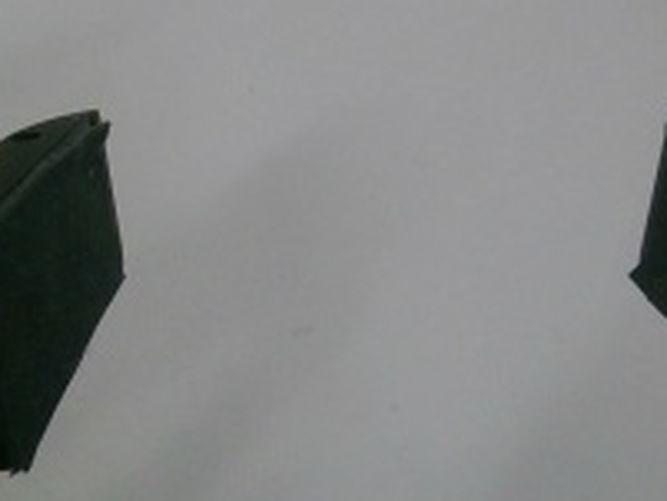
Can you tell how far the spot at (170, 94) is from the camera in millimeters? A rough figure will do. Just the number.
211
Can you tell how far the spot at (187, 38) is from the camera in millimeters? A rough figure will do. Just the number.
220
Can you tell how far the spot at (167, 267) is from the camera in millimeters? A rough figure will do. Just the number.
189
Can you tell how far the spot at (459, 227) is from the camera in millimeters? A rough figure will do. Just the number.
216
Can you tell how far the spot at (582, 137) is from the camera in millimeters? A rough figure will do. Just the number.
243
